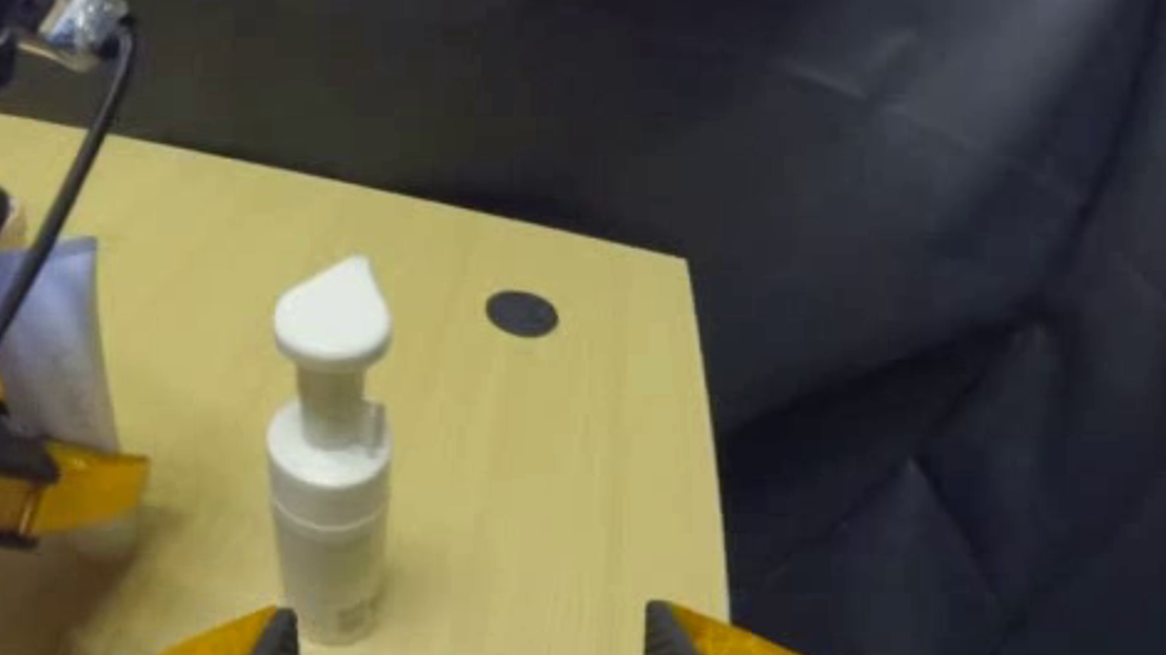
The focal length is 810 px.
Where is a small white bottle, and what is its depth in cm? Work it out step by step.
Pixel: (326, 437)
Edge pixels: (269, 450), (390, 450)
Span in the image = 390 − 269 = 121 px
Physical span ≈ 4.3 cm
Depth = focal length × physical span ÷ span in the image = 810 × 4.3 ÷ 121 = 28.8 cm
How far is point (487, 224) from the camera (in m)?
0.717
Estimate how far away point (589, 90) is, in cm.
66.2
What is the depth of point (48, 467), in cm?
27.0
